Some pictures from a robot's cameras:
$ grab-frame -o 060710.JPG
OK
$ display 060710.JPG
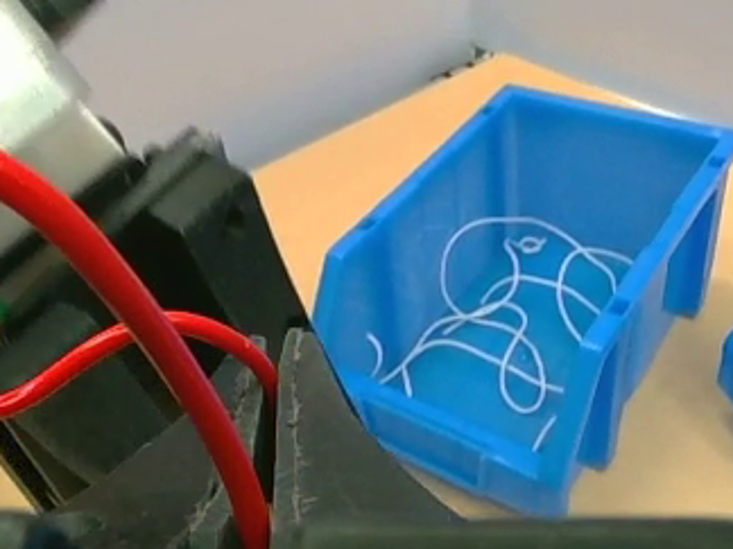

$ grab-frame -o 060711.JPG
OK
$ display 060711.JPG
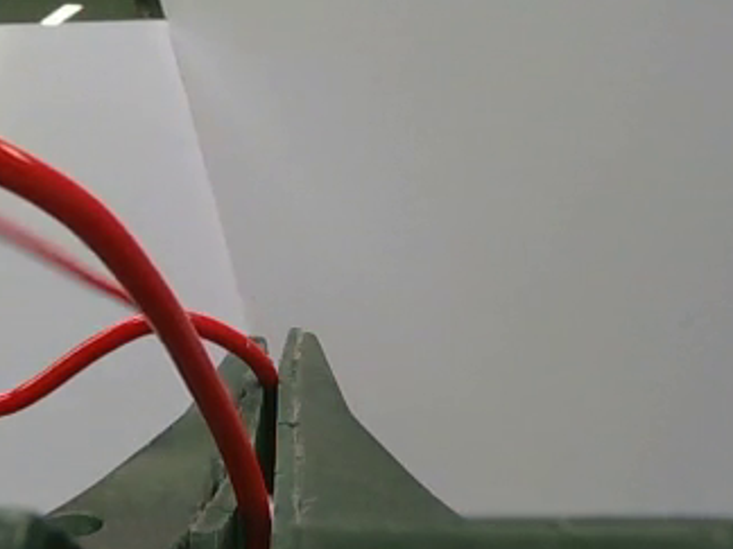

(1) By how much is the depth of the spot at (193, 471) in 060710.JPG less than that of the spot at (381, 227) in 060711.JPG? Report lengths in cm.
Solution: 75.2 centimeters
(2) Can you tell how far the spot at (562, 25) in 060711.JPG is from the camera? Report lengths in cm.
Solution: 68.7 centimeters
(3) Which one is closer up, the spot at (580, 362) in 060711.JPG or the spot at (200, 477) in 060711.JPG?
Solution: the spot at (200, 477) in 060711.JPG
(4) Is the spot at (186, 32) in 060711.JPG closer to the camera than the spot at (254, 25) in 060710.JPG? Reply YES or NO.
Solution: NO
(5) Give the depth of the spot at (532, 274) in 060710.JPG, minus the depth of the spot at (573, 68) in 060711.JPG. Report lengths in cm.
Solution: -9.4 centimeters
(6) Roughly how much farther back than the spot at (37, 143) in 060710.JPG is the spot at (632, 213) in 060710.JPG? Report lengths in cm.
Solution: 43.0 centimeters
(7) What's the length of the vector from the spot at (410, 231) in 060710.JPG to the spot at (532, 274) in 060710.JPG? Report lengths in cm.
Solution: 12.3 centimeters
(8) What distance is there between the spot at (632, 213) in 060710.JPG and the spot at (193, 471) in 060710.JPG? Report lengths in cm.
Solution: 51.9 centimeters
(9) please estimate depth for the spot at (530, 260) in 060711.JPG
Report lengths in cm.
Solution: 75.7 centimeters
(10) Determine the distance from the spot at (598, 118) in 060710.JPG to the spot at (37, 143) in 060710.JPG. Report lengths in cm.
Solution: 45.7 centimeters
